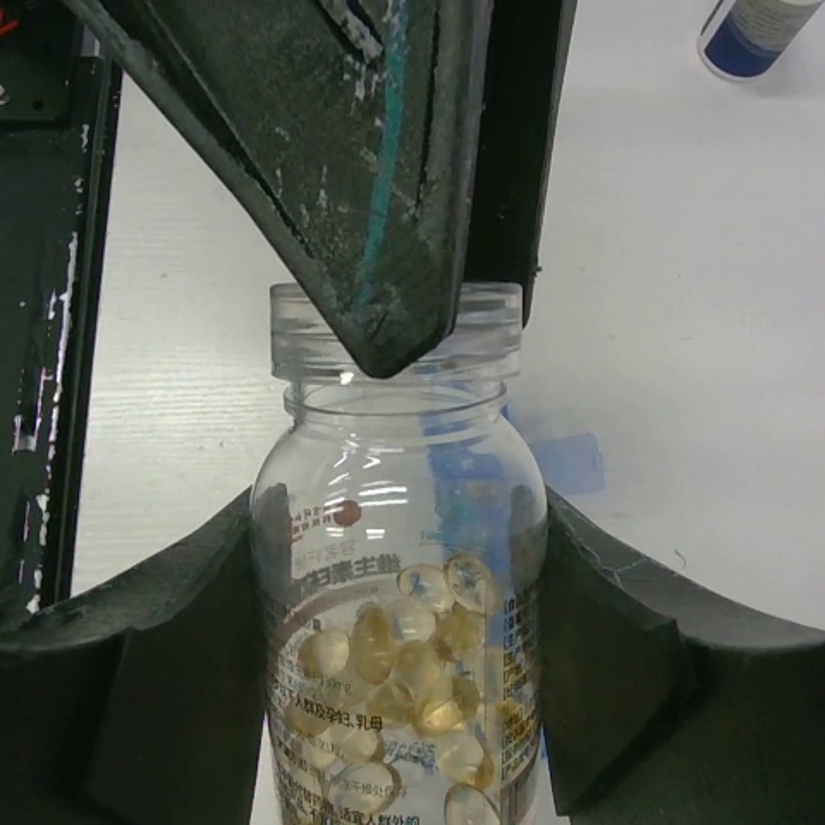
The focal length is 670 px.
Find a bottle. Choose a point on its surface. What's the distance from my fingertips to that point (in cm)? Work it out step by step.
Where the fingertips would meet: at (403, 490), depth: about 14.9 cm
Bottle: at (399, 497), depth: about 9.9 cm
Ahead = object depth - fingertip depth = 9.9 - 14.9 = -5.0 cm
Right of the fingertips: about 0.0 cm
Down from the fingertips: about -0.5 cm
Total distance = sqrt(ahead^2 + right^2 + down^2) = sqrt((-5.0)^2 + 0.0^2 + (-0.5)^2) = 5.0 cm
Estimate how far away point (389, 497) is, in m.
0.099
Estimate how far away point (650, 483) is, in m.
0.354
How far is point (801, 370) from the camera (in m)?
0.377
